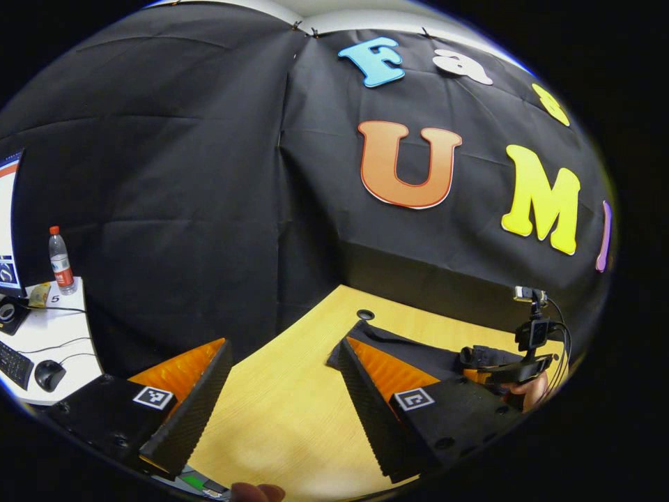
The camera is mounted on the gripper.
- How far is the point at (419, 358) from where the picture was taken?
- Roughly 0.438 m.
- How far off is the point at (474, 337) from whoever took this picture?
- The point at (474, 337) sits about 0.533 m away.
- What's the distance from my viewpoint to the point at (422, 229)?
- 0.603 m, roughly.
- What depth would a depth sensor at the camera report for the point at (421, 150)?
- Close to 0.558 m.
- What's the depth of the point at (477, 284) in this frame?
- About 0.556 m.
- Camera distance of the point at (342, 249)?
- Around 0.723 m.
- Compute the depth of the point at (116, 354) in camera coordinates.
- The depth is 0.369 m.
